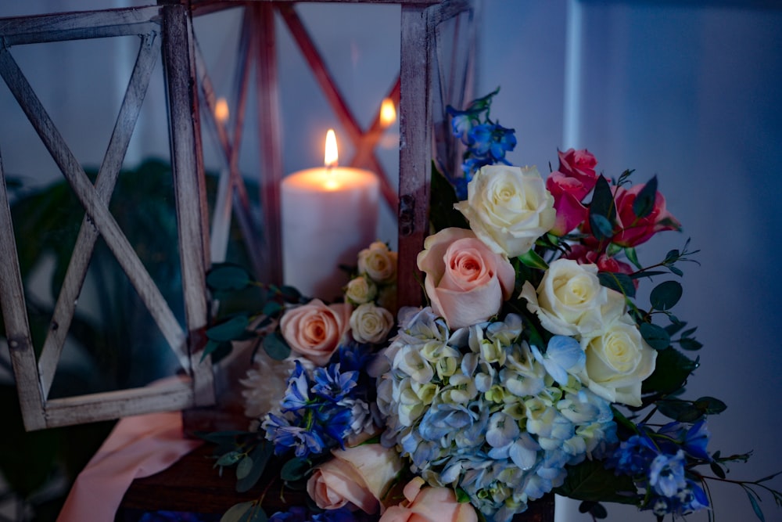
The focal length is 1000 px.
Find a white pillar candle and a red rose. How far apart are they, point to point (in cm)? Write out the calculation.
White pillar candle: pixel (326, 225), depth ≈ 79.5 cm
Red rose: pixel (640, 225), depth ≈ 64.6 cm
Offset across the image ≈ 21.3 cm
Depth offset = 79.5 − 64.6 = 14.9 cm
Distance = √(offset across the image² + depth offset²) = √(21.3² + 14.9²) = 26.0 cm
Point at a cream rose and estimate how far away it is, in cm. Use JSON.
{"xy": [508, 208], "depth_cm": 60.9}
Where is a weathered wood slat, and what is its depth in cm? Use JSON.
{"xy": [188, 190], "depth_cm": 71.4}
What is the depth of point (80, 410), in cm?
73.9
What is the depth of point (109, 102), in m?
0.764
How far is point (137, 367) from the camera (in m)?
0.762
